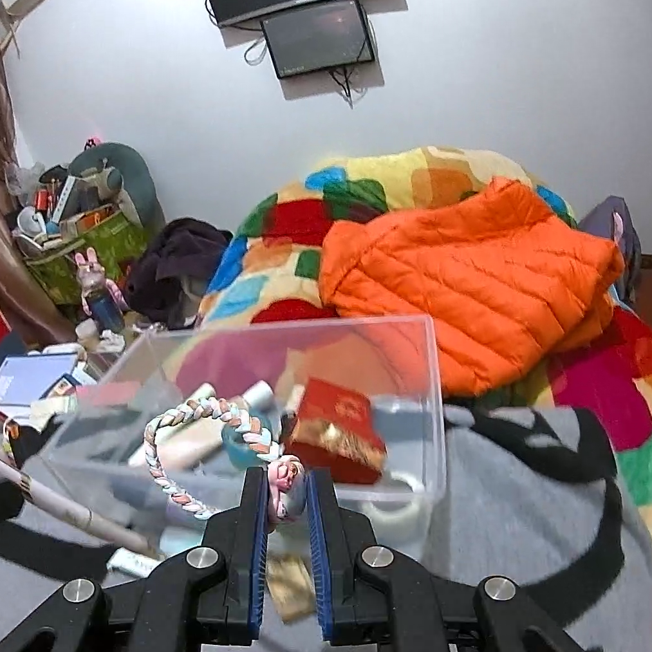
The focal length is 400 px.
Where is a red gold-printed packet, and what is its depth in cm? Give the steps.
Pixel: (341, 428)
Edges: (294, 418), (386, 449)
Apparent size = √((386 - 294)² + (449 - 418)²) = 97 px
Physical size ≈ 5.5 cm
Depth = focal length × physical size / apparent size = 400 × 5.5 / 97 = 22.7 cm
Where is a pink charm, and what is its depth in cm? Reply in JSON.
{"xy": [286, 483], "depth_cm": 12.2}
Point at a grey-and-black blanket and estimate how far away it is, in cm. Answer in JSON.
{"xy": [534, 535], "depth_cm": 19.2}
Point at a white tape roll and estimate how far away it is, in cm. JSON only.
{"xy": [396, 516], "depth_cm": 17.9}
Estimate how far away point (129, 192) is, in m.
1.636
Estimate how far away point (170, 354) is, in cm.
36.3
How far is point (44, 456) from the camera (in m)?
0.241
